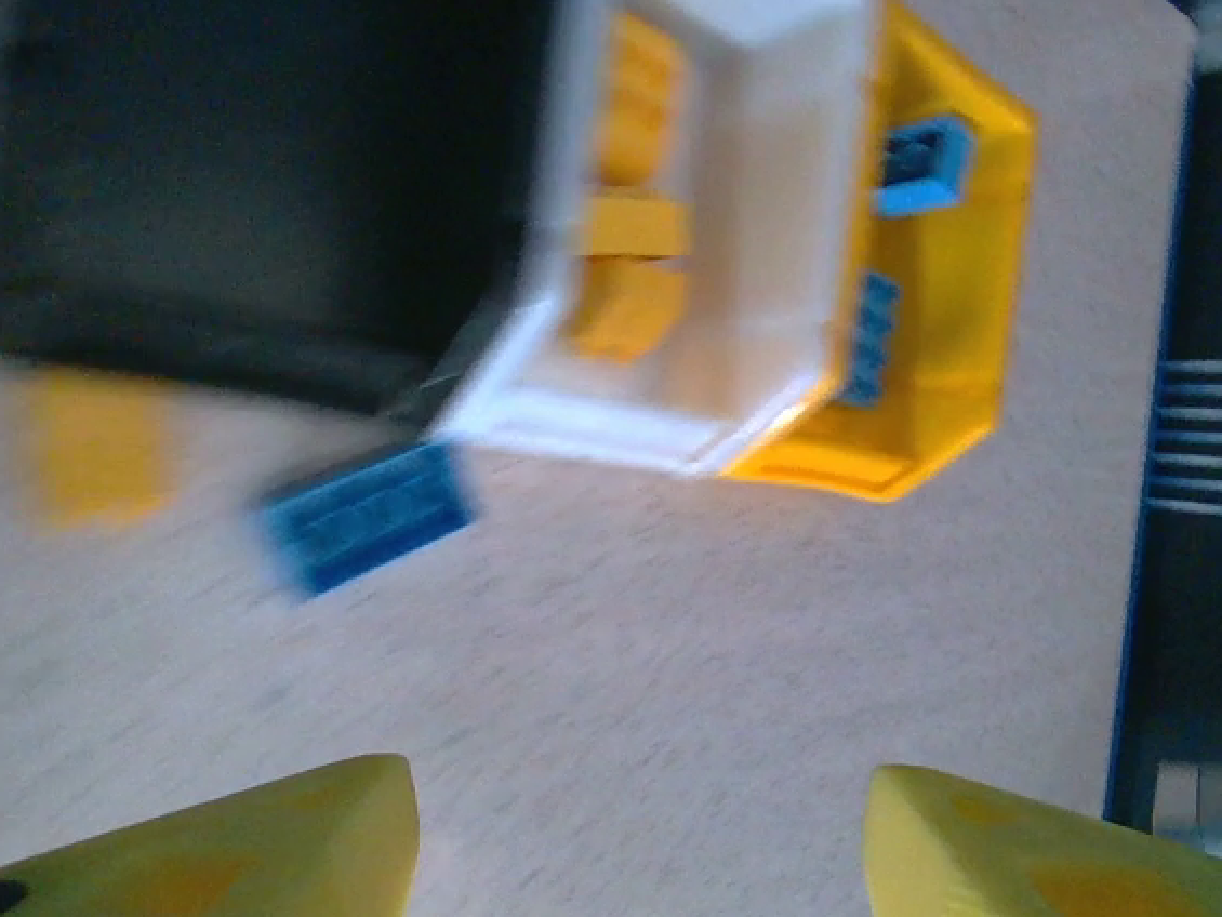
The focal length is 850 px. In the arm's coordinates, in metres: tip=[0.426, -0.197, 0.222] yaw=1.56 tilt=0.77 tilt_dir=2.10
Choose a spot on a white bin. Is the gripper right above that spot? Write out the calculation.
White bin: pixel (585, 422)
Going straight down, the gripper lands at: (206, 551)
Offset right in the picture ~ 0.111 m
Offset up in the picture ~ 0.038 m
Picture right, in the arm's axes = (cos(yaw), sin(yaw)) = (cos(1.56), sin(1.56)) = (0.011, 1.000)
Picture up, in the arm's axes = (-sin(yaw), cos(yaw)) = (-1.000, 0.011)
Move = offset right * picture right + offset up * picture up = 0.111 * (0.011, 1.000) + 0.038 * (-1.000, 0.011) = (-0.037, 0.111) m
Target = tip + move = (0.426, -0.197) + (-0.037, 0.111) = (0.389, -0.086) m
Distance to move = sqrt((-0.037)**2 + 0.111**2) = 0.117 m
Lined up (within 0.02 m)? 0.117 >= 0.02, so no
